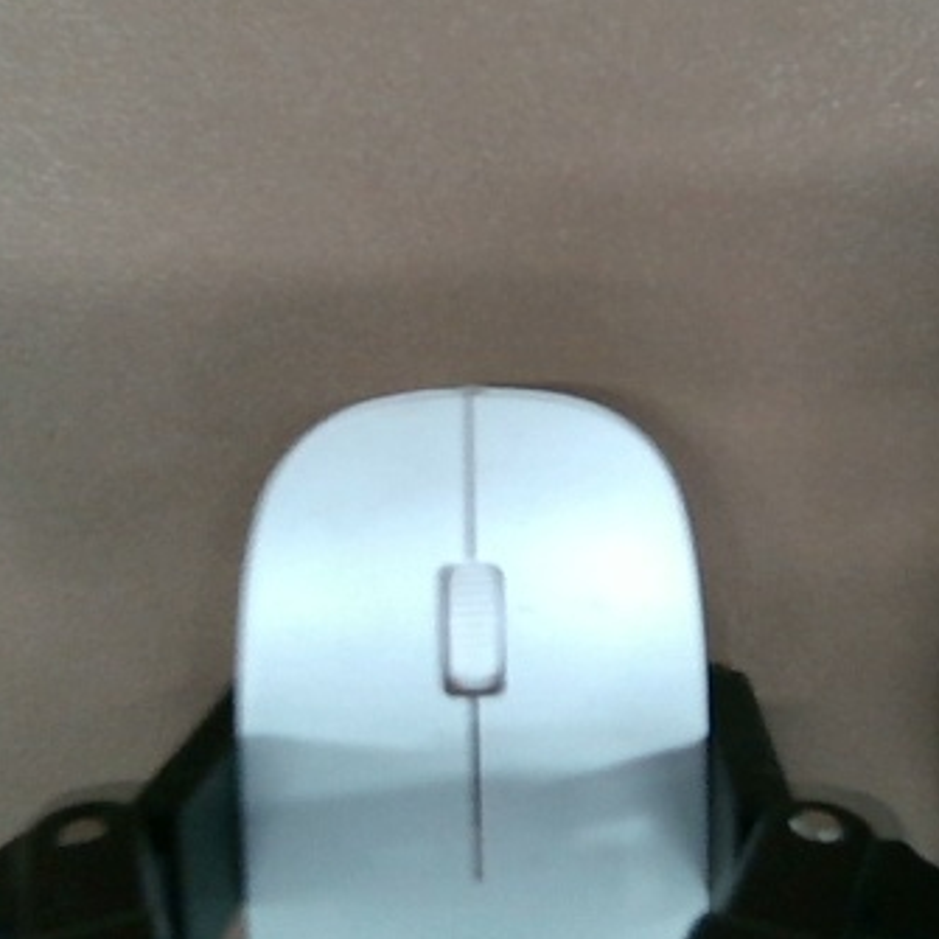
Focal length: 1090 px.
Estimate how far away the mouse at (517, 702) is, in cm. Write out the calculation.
True size ~ 5.7 cm
Opposite edges: (236, 702), (704, 702)
Apparent size = 704 - 236 = 468 px
Depth = focal length * true size / apparent size = 1090 * 5.7 / 468 = 13.3 cm
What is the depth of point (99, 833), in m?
0.113
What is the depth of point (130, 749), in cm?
14.8
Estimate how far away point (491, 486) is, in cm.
13.5
